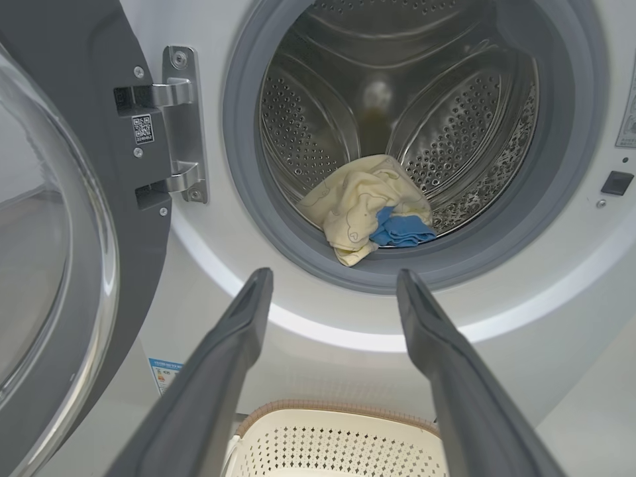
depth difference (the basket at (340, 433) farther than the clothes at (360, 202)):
6.0 cm
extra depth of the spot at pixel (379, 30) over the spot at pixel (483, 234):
17.3 cm
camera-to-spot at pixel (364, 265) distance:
37.1 cm
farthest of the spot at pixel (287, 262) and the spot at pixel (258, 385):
the spot at pixel (258, 385)
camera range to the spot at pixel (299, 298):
38.2 cm
